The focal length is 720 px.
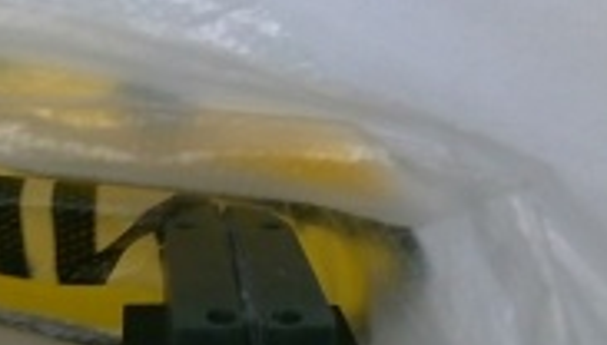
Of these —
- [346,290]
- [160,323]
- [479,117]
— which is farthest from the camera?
[479,117]

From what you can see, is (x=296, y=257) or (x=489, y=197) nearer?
(x=296, y=257)

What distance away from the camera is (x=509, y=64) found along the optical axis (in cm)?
16.2

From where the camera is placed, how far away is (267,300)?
0.274ft

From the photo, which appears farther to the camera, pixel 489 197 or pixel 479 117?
pixel 479 117

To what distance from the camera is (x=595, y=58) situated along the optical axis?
0.535 feet

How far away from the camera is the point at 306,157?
12.8 centimetres

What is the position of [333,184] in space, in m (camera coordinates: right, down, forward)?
(0.005, 0.002, 0.127)

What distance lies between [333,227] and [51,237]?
0.048m

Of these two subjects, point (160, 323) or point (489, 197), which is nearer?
point (160, 323)

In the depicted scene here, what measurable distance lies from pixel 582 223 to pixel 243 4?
87 mm

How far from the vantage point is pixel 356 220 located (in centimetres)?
13.0

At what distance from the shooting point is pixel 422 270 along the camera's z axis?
4.87 inches

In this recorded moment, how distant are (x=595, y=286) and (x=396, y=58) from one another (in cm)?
6.7

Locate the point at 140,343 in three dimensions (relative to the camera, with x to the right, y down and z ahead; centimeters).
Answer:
(-1.9, 2.0, 8.2)

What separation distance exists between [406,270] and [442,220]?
0.013 m

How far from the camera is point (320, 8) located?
0.562 ft

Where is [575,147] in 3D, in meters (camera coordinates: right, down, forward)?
(0.051, -0.004, 0.152)

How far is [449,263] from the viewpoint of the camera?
0.125 m

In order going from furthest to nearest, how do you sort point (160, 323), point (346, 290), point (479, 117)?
point (479, 117), point (346, 290), point (160, 323)

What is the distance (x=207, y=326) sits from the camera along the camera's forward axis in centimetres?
7.7

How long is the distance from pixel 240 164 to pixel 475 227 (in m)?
0.041
